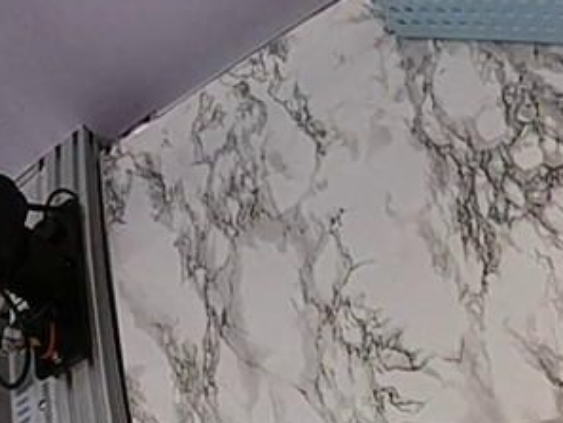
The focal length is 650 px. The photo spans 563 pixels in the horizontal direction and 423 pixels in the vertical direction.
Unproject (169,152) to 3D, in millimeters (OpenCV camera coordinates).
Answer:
(-113, -59, 654)

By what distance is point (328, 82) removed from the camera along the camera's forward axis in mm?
586

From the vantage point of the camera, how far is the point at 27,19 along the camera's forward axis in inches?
26.34

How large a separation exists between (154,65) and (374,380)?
1.592 feet

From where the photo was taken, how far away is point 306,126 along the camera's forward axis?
0.570 metres

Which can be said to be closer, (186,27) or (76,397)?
(76,397)

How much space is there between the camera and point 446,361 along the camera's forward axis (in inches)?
15.40

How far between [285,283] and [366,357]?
0.316ft

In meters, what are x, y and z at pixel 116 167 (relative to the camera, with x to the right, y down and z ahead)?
(-0.178, -0.046, 0.690)

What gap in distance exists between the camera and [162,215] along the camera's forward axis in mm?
608

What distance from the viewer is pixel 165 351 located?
51.8cm

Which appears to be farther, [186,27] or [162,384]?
[186,27]

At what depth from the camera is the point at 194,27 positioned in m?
0.727

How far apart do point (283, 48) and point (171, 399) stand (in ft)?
1.173

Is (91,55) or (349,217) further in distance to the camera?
(91,55)

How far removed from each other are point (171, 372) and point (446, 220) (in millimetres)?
243

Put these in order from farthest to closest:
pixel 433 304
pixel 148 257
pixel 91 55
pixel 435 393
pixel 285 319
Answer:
1. pixel 91 55
2. pixel 148 257
3. pixel 285 319
4. pixel 433 304
5. pixel 435 393

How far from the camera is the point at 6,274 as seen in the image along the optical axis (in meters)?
0.555

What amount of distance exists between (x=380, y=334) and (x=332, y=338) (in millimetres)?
36

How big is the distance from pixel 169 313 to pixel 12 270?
15.7cm

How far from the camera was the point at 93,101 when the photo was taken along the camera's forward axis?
0.762m

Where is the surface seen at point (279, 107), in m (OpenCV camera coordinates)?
(-0.003, -0.096, 0.602)

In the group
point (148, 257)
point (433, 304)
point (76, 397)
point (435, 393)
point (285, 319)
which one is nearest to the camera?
point (435, 393)
